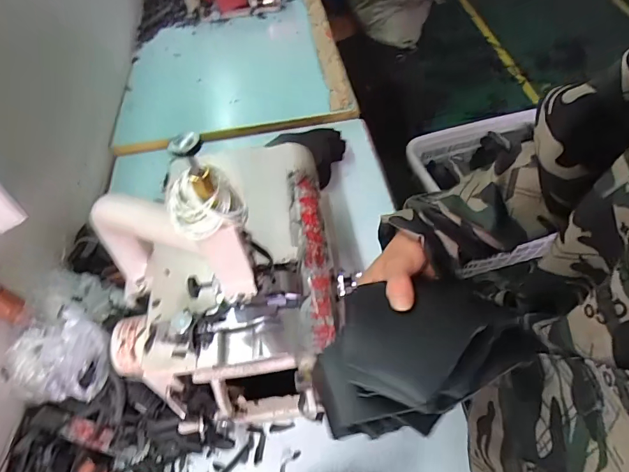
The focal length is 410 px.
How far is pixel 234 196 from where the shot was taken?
0.341m

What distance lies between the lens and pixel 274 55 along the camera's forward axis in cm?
111.6

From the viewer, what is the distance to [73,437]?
49.7cm

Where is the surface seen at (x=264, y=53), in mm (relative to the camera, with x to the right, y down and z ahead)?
(-138, -504, 1124)

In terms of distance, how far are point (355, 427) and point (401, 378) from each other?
51 mm

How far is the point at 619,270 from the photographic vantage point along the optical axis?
23.0cm

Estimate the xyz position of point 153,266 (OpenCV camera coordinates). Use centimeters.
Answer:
(-20.0, 3.8, 50.6)

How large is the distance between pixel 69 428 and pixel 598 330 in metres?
0.568

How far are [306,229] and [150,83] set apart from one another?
2.763ft

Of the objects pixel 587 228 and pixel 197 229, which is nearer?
pixel 587 228

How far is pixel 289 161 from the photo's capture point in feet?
2.108

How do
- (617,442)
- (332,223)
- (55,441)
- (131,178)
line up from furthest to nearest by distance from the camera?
(131,178), (332,223), (55,441), (617,442)

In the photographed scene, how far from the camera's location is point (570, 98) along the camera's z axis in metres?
0.302

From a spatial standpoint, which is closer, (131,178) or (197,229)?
(197,229)

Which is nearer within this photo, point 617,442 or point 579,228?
point 617,442

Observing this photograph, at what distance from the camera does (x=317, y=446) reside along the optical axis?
49.7cm

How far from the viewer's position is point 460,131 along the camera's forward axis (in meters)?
1.499

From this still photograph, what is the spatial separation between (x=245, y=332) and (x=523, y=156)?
33.7cm

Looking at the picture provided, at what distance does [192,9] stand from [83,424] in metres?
1.081

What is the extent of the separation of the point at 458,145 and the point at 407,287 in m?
1.334

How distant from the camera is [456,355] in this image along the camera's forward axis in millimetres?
294

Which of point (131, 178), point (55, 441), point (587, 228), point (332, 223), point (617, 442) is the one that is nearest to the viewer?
point (617, 442)

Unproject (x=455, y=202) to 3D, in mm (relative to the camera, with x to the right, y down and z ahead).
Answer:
(143, -34, 411)
